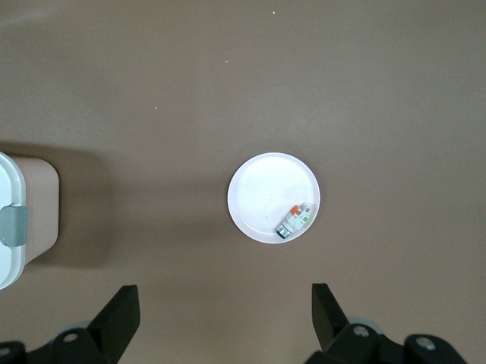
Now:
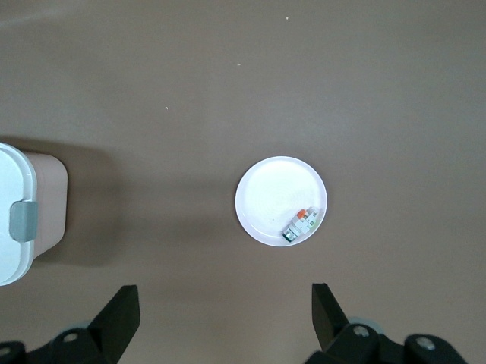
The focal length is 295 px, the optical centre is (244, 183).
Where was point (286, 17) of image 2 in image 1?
[273, 12]
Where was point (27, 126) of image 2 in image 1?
[17, 130]
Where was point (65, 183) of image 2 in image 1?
[56, 186]
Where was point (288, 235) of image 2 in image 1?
[281, 232]
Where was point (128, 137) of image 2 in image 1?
[118, 138]
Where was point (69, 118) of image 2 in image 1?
[58, 121]
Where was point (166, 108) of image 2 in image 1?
[155, 107]
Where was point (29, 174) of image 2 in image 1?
[17, 179]
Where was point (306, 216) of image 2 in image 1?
[299, 212]
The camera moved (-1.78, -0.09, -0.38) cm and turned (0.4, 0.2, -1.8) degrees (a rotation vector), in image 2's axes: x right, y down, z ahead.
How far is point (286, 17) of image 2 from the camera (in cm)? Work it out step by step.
Same point in image 1: (273, 12)
Lens distortion: small
With the camera's turn undone = (273, 12) rotated by (-0.4, -0.2, 1.8) degrees = (277, 16)
Disparity in x = 277 - 286 = -9 px, too small to triangulate
Depth by eye ≈ 56.8 cm
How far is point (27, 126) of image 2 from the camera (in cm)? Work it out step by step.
Same point in image 1: (17, 130)
Lens distortion: small
With the camera's turn undone = (17, 130) rotated by (-0.4, -0.2, 1.8) degrees = (17, 125)
Disparity in x = 17 - 27 = -10 px
Pixels from centre = 17 - 244 = -227 px
Depth = (focal length × move right - pixels from centre × move ahead) / disparity = (295 × (-1.78) - (-227) × (-0.38)) / (-10) = (-525.1 - 86.26) / (-10) = -611.36 / (-10) = 61.1 cm
